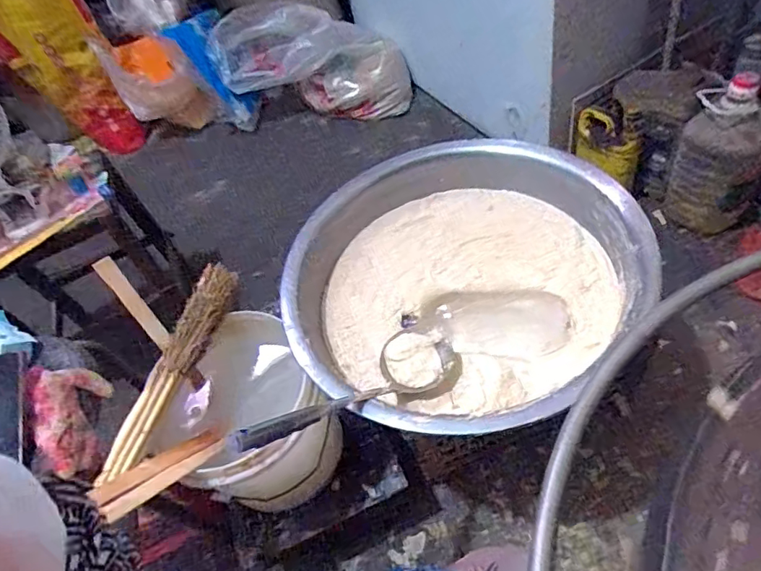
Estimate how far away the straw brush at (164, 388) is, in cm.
74.3
